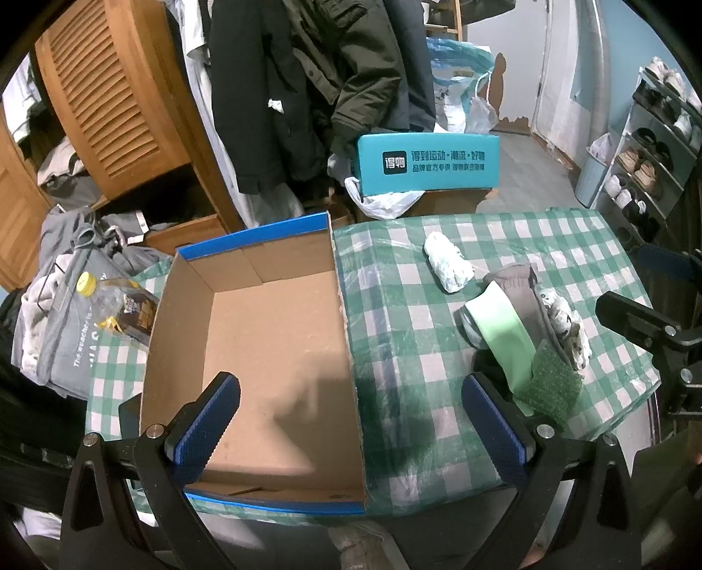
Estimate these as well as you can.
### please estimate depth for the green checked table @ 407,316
Close to 13.4 inches.

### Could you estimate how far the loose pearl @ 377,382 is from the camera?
I can't answer that: there isn't a loose pearl in the photo.

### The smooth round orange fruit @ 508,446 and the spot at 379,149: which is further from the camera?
I can't spot any smooth round orange fruit.

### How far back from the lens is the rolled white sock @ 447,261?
Roughly 13.3 inches.

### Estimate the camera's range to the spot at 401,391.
Roughly 11.3 inches.

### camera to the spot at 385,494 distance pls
It's 9.0 inches away.

